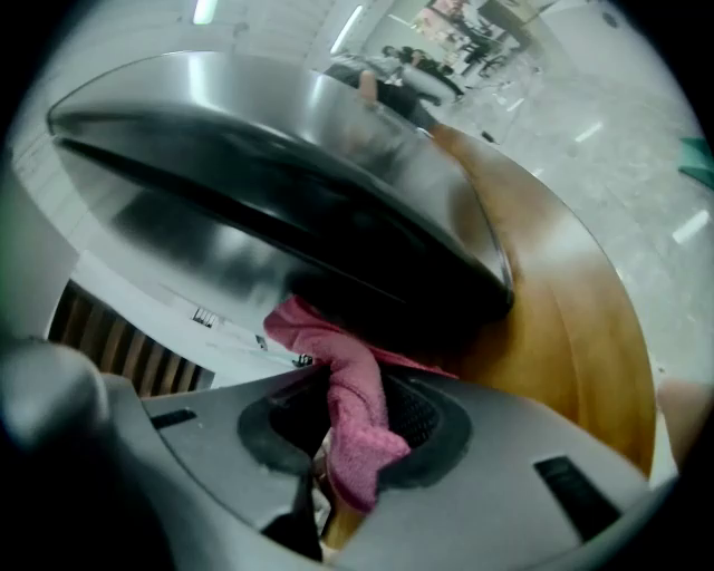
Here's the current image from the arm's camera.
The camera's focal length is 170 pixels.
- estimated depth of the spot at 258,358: 109.3 centimetres.
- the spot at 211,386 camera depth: 109.9 centimetres.
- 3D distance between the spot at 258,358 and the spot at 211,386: 68.0 centimetres.
